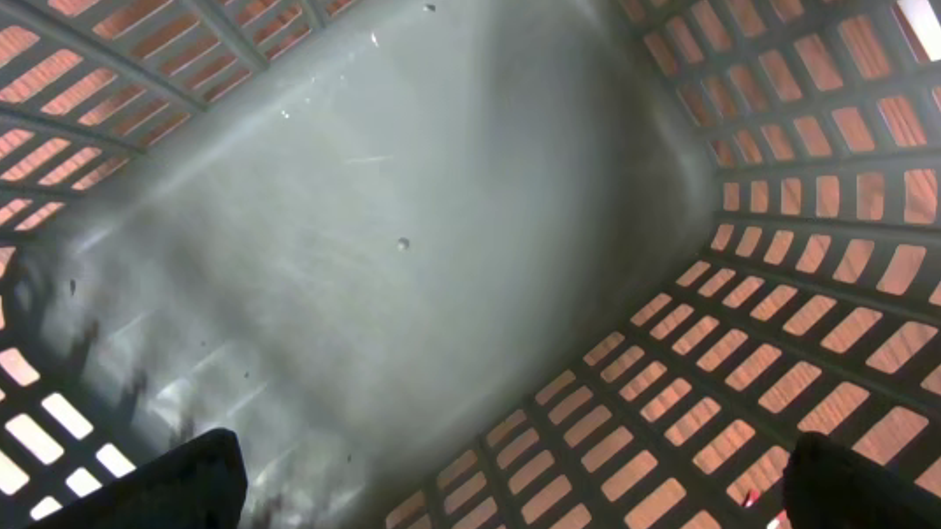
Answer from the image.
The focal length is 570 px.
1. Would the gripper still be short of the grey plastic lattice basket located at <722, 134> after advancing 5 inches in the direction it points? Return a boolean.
true
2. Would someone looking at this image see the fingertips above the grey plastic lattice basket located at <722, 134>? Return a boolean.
False.
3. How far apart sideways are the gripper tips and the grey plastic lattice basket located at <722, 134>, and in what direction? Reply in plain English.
To be in line with the grey plastic lattice basket located at <722, 134>, the fingertips should slide 11.9 centimeters right.
